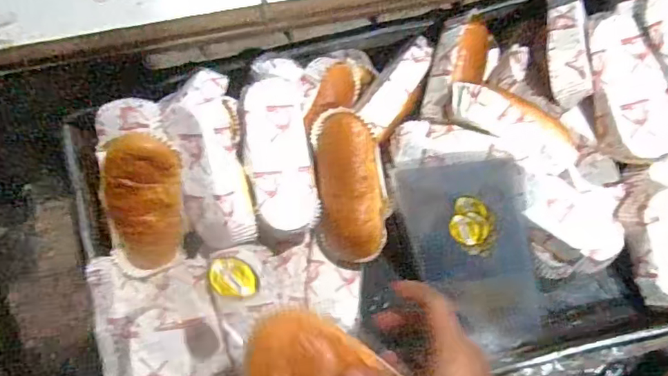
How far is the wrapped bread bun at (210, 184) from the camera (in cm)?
48.8
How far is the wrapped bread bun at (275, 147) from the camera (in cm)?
48.9
